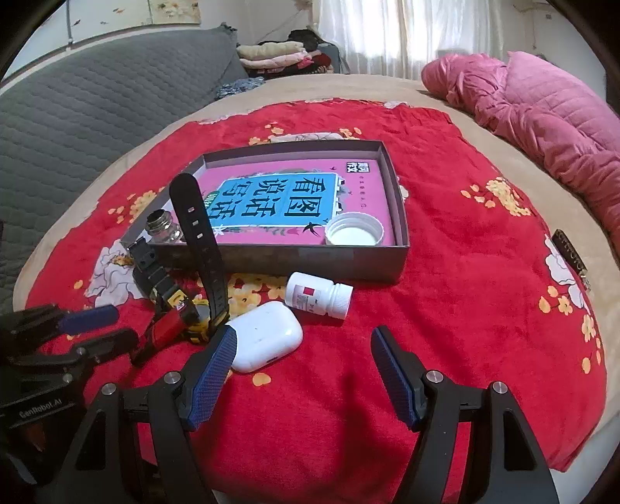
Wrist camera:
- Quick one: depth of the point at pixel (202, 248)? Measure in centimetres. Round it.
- The point at pixel (202, 248) appears at a camera distance of 12 centimeters.
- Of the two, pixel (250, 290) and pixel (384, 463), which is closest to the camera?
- Between pixel (250, 290) and pixel (384, 463), the one that comes first in depth is pixel (384, 463).
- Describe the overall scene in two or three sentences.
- A bed with a red floral cover has a shallow grey box on it, along with a few small items such as a white bottle and a rounded white case. Black gripper fingers with blue pads reach in from the bottom and left edges. Behind them are a grey padded headboard, a pink quilt, a pile of folded fabrics and a curtained window.
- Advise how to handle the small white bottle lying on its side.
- Grip it gently around its body so that it doesn't roll away or get crushed.
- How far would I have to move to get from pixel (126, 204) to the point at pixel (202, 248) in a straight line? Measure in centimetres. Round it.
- The point at pixel (202, 248) lies at a distance from pixel (126, 204) of about 35 centimeters.
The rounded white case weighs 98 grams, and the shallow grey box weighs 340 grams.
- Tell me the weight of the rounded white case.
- The rounded white case weighs 98 grams.
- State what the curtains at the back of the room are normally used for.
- Covering a window
